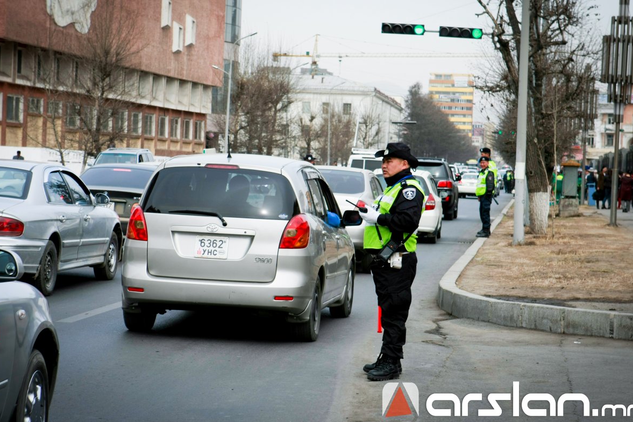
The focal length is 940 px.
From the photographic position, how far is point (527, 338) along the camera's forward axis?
9426mm

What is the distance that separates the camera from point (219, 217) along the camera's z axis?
8.38 metres

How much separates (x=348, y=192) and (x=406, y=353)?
7.60m

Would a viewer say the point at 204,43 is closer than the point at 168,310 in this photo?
No

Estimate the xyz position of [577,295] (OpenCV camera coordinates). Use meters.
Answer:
(3.17, 1.03, 11.46)

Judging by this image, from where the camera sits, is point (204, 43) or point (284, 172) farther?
point (204, 43)

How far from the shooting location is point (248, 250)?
831 cm

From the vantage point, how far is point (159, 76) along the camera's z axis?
70526mm

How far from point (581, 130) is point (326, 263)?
152 feet

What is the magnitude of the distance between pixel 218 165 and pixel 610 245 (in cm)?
1371

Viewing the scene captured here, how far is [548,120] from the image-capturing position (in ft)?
100

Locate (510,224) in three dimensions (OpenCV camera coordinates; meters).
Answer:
(6.17, 0.43, 29.95)

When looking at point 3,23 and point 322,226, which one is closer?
point 322,226

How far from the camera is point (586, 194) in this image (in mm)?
58179

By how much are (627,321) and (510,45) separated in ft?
61.4

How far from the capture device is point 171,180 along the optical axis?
870cm

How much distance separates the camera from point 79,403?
6.13 m

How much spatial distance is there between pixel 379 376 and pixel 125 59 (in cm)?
4302

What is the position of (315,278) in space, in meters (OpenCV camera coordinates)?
(-0.01, 0.62, 8.59)

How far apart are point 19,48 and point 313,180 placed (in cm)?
4339

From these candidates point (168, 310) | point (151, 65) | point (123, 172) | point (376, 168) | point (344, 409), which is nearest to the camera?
point (344, 409)

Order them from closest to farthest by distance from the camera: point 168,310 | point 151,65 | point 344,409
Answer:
point 344,409 < point 168,310 < point 151,65

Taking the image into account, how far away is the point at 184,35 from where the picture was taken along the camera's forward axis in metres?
71.9
